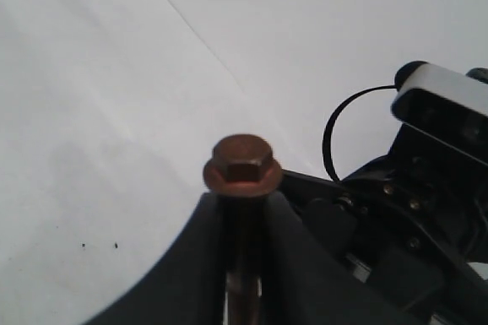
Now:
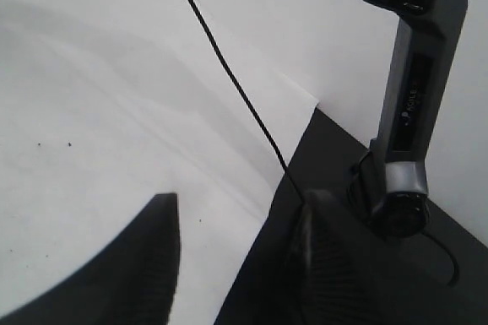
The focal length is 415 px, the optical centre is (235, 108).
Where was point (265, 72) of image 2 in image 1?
[294, 153]
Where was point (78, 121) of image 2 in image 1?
[124, 206]
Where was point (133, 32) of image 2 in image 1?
[174, 94]
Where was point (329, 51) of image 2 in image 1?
[368, 142]
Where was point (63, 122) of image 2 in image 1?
[108, 207]
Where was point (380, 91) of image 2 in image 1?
hidden
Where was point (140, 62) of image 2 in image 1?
[182, 132]
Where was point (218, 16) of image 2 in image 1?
[249, 85]
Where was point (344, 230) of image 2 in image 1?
on the gripper
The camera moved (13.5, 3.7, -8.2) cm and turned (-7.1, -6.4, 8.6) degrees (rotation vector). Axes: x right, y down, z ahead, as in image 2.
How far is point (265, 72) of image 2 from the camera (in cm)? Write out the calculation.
In image 1: (294, 153)
Lens distortion: small
Corrected for the turn = (294, 153) rotated by (7.1, 6.4, -8.6) degrees = (344, 89)
Shift in x = 344 - 265 = 79 px
Pixels from centre = 344 - 235 = 109 px
Depth = (focal length · move right - pixels from centre · move ahead) / shift = (415 · 13.5 - 109 · (-8.2)) / 79 = (5602.5 - (-893.8)) / 79 = 6496.3 / 79 = 82.2 cm
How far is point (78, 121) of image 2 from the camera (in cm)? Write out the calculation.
In image 1: (124, 206)
Lens distortion: small
Corrected for the turn = (124, 206) rotated by (7.1, 6.4, -8.6) degrees = (186, 163)
Shift in x = 186 - 78 = 108 px
Pixels from centre = 186 - 235 = -49 px
Depth = (focal length · move right - pixels from centre · move ahead) / shift = (415 · 13.5 - (-49) · (-8.2)) / 108 = (5602.5 - 401.8) / 108 = 5200.7 / 108 = 48.2 cm
